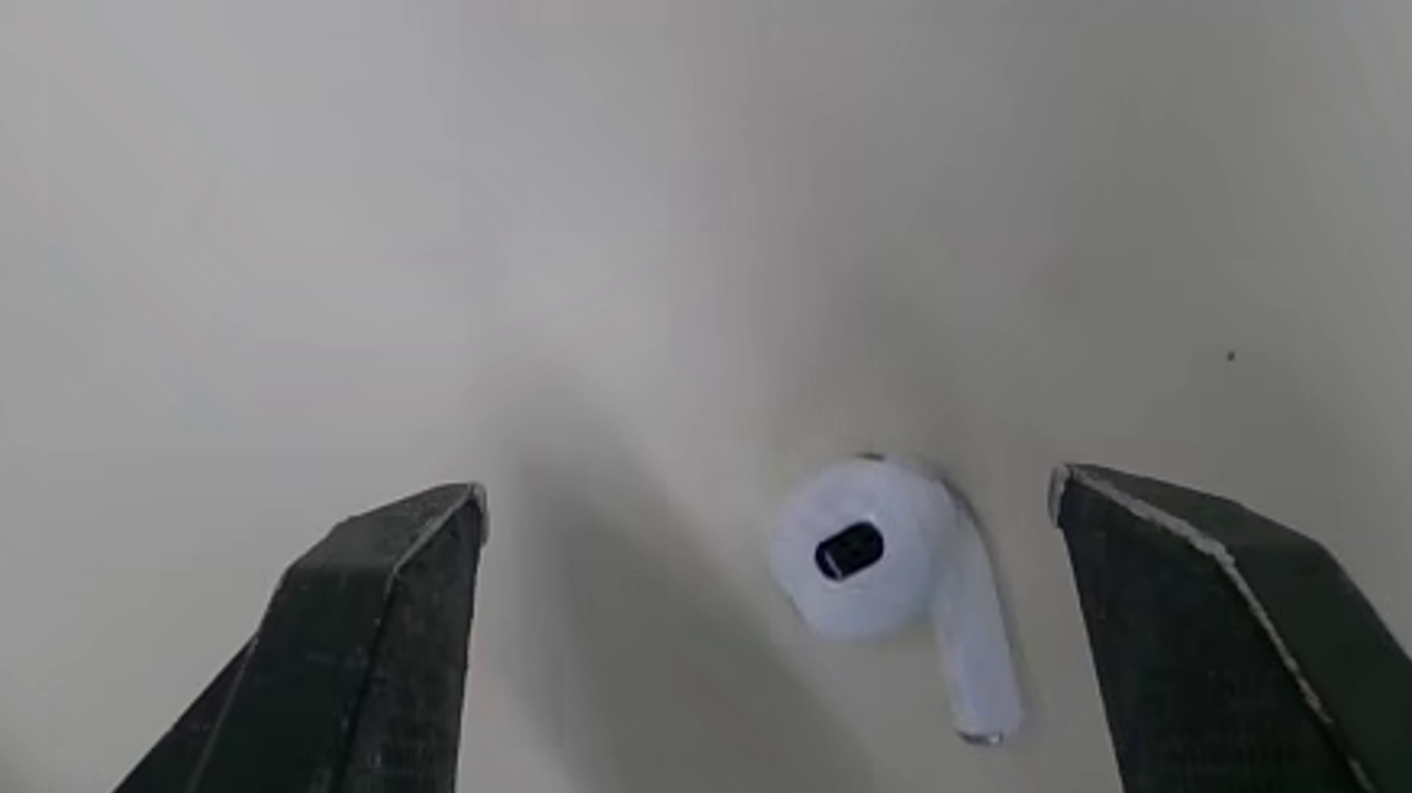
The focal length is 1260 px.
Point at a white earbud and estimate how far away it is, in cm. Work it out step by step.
Location: (878, 549)
Edges: (794, 496), (1011, 652)
Size in the image = sqrt((1011 - 794)^2 + (652 - 496)^2) = 267 px
Actual size ≈ 2.3 cm
Depth = focal length * actual size / size in the image = 1260 * 2.3 / 267 = 10.9 cm
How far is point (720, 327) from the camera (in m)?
0.11
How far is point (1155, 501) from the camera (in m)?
0.09
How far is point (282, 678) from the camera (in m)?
0.07
